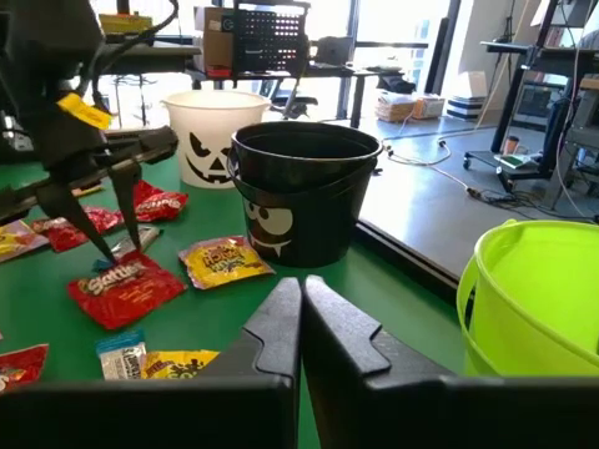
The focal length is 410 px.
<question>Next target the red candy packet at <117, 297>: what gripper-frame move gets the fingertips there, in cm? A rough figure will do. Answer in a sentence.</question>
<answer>The fingertips need to go 13 centimeters left, 12 centimeters down and 20 centimeters forward.</answer>
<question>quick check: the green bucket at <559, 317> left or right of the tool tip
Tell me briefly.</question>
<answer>My answer: right.</answer>
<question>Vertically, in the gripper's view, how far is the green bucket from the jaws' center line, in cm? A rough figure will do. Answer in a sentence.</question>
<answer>Moving 9 centimeters down aligns it.</answer>
